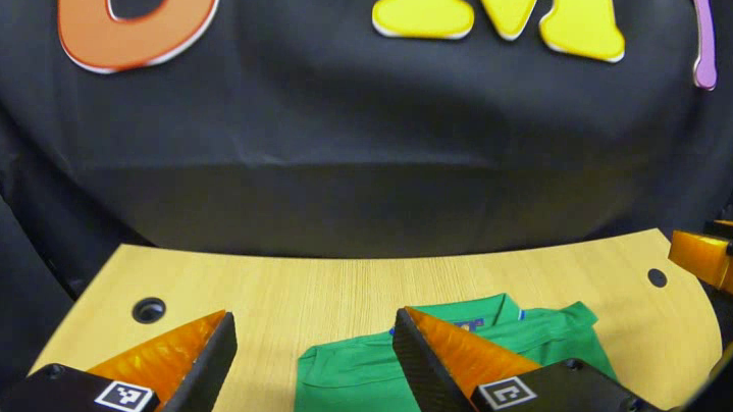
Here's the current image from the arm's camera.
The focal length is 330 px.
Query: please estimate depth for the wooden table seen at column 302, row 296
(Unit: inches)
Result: Around 16 in.
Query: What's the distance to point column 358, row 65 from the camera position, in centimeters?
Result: Around 29 cm.
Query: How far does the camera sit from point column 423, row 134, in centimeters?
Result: Around 34 cm.
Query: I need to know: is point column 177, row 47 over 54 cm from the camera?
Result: No.
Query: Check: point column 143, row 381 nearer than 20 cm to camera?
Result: Yes.
